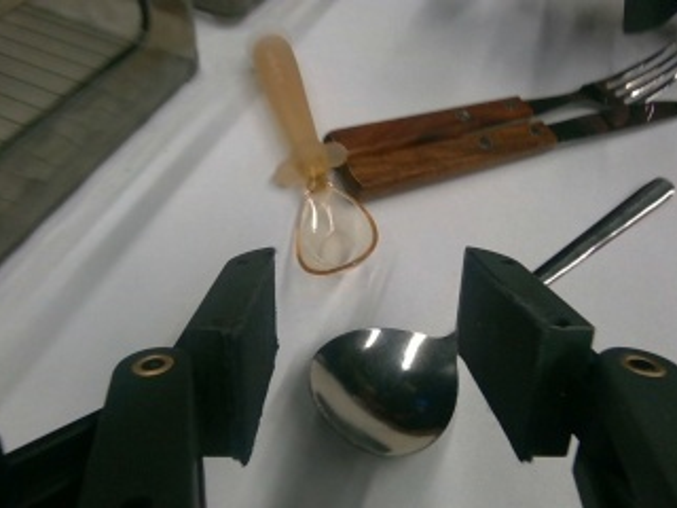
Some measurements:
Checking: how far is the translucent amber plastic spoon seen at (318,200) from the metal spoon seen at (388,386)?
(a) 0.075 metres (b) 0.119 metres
(a) 0.075 metres

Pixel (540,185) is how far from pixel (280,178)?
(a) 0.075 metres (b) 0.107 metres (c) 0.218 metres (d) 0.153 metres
(b) 0.107 metres

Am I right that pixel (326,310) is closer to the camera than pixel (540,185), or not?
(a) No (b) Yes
(b) Yes

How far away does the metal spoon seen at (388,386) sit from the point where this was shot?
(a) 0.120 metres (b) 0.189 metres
(a) 0.120 metres

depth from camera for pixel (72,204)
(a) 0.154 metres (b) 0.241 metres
(a) 0.154 metres

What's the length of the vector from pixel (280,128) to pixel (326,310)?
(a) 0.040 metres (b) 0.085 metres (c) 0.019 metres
(b) 0.085 metres

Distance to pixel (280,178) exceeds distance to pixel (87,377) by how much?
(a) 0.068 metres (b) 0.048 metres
(b) 0.048 metres

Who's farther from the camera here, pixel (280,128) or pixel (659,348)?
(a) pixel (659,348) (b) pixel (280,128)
(b) pixel (280,128)

